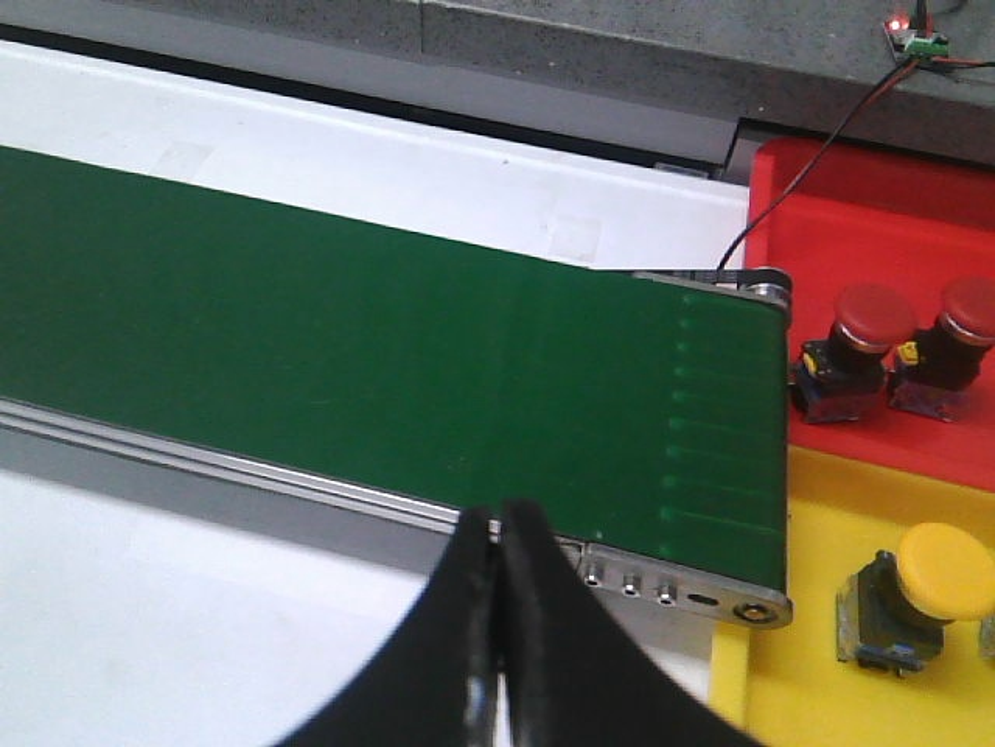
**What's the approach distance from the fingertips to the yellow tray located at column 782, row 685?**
About 0.163 meters.

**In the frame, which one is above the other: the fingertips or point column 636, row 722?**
The fingertips.

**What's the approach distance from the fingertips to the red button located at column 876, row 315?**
About 0.250 meters.

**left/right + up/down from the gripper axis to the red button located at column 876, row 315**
Right 0.175 meters, then down 0.038 meters.

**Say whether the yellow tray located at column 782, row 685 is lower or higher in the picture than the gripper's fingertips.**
Lower.

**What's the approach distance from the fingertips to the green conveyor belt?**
About 0.222 meters.

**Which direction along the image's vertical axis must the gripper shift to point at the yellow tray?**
Down.

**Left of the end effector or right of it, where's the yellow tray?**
Right.

